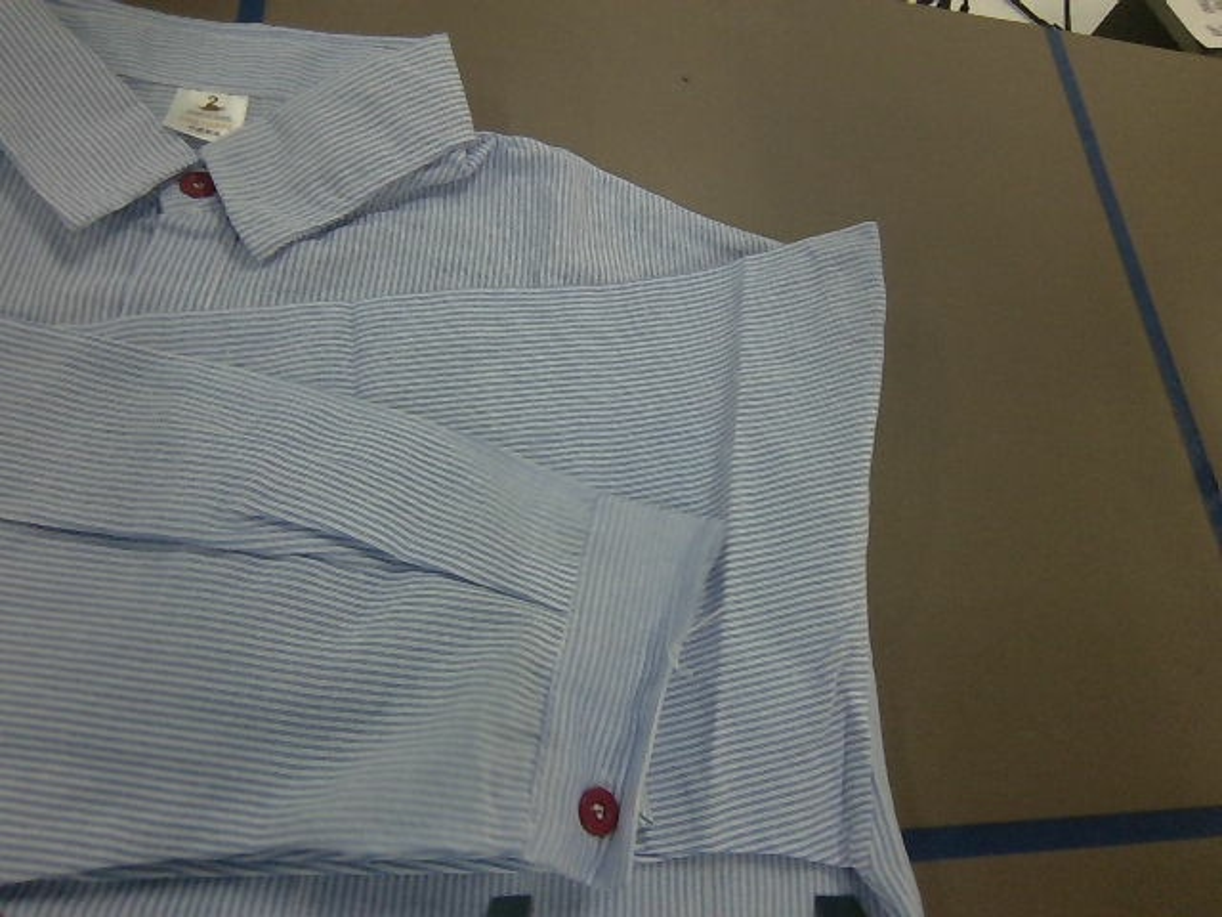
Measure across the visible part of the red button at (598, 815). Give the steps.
Physical span ≈ 1.3 cm
Edge pixels: (598, 786), (598, 837)
Span in pixels = 837 - 786 = 51 px
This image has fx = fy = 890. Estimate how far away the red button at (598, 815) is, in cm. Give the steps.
Distance from the camera = focal length × physical span / span in pixels = 890 × 1.3 / 51 = 22.7 cm
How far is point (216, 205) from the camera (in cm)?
31.7
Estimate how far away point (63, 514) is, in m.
0.262
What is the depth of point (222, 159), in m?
0.317
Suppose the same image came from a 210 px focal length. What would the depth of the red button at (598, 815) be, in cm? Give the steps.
Distance from the camera = focal length × physical span / span in pixels = 210 × 1.3 / 51 = 5.4 cm
